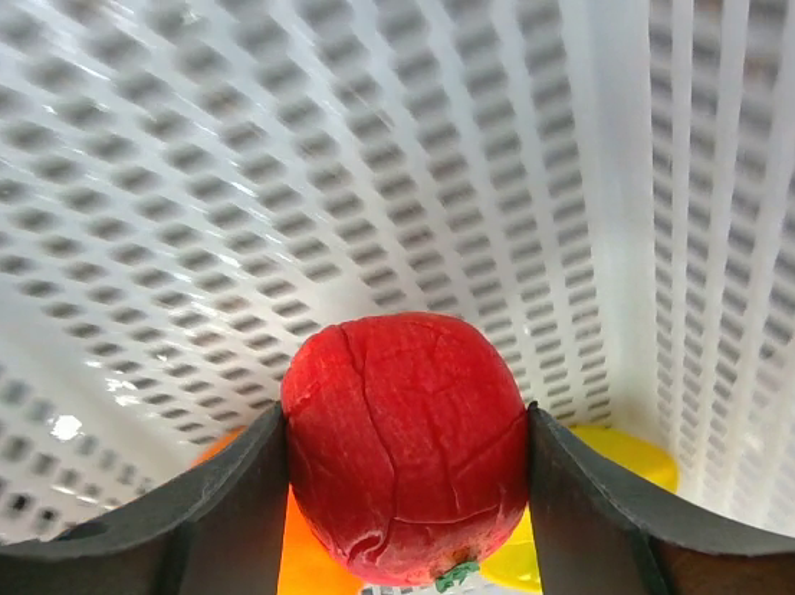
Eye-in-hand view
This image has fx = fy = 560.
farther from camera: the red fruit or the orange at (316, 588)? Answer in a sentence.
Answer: Of the red fruit and the orange at (316, 588), the more distant from the viewpoint is the orange.
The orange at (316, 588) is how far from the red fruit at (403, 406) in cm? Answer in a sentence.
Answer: The vector from the red fruit at (403, 406) to the orange at (316, 588) has a length of 10 cm.
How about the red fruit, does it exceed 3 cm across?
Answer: Yes
